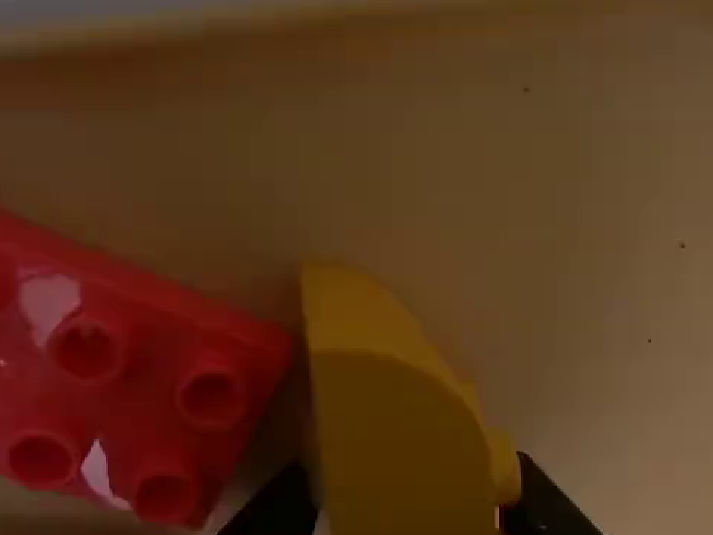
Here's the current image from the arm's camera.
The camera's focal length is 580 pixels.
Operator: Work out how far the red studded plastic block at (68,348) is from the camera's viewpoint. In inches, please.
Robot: 3.1 in
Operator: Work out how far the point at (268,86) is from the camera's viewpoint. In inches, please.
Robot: 3.2 in
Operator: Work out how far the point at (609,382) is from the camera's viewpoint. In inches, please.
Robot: 3.9 in
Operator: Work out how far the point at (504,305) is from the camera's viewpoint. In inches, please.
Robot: 3.7 in
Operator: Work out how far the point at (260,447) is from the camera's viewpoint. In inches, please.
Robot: 3.7 in
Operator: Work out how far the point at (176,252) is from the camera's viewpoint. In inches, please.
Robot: 3.3 in
